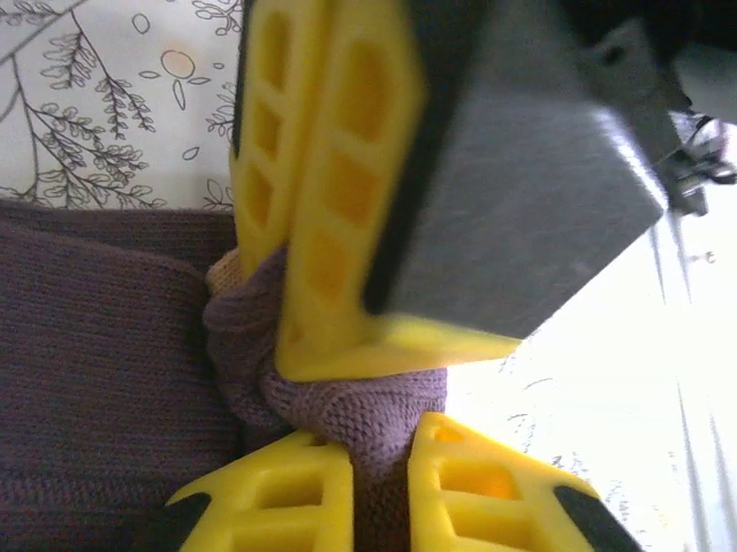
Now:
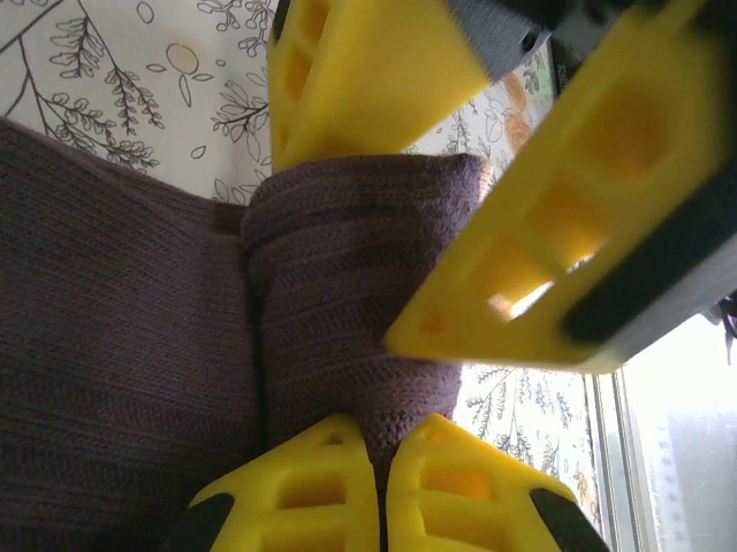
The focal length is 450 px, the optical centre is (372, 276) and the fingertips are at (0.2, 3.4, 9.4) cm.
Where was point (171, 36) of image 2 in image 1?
[166, 43]
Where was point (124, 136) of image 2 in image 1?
[113, 141]
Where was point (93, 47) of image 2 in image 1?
[86, 59]
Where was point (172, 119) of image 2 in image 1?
[164, 122]
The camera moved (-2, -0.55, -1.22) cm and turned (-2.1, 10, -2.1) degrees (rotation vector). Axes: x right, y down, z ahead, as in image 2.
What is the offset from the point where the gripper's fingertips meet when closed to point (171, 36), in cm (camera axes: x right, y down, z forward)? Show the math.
Same point in image 1: (166, 43)
Lens distortion: small
Without the rotation = (166, 43) rotated by (2.1, -10, 2.1) degrees = (66, -14)
Parallax in x = 66 - 171 = -105 px
Pixels from centre = 66 - 372 = -306 px
Depth = (focal length × move right - pixels from centre × move ahead) / parallax = (450 × (-2) - (-306) × (-1.22)) / (-105) = (-900 - 373.32) / (-105) = -1273.32 / (-105) = 12.1 cm
Right of the camera ≈ -5.5 cm
Down from the camera ≈ -6.6 cm
Offset = (right, down, depth) - fingertips = (-5.5, -6.6, 12.1) - (0.2, 3.4, 9.4) = (-5.7, -10.0, 2.7) cm
Between the fingers? no
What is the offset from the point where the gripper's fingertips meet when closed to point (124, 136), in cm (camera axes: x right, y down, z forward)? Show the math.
Same point in image 1: (113, 141)
Lens distortion: small
Without the rotation = (113, 141) rotated by (2.1, -10, 2.1) degrees = (-3, 91)
Parallax in x = -3 - 124 = -127 px
Pixels from centre = -3 - 372 = -375 px
Depth = (focal length × move right - pixels from centre × move ahead) / parallax = (450 × (-2) - (-375) × (-1.22)) / (-127) = (-900 - 457.5) / (-127) = -1357.5 / (-127) = 10.7 cm
Right of the camera = (x - centre x) × depth / focal length = (124 - 372) × 10.7 / 450 = -5.9 cm
Down from the camera = (y - centre y) × depth / focal length = (136 - 276) × 10.7 / 450 = -3.3 cm
Offset = (right, down, depth) - fingertips = (-5.9, -3.3, 10.7) - (0.2, 3.4, 9.4) = (-6.1, -6.7, 1.3) cm
Between the fingers? no
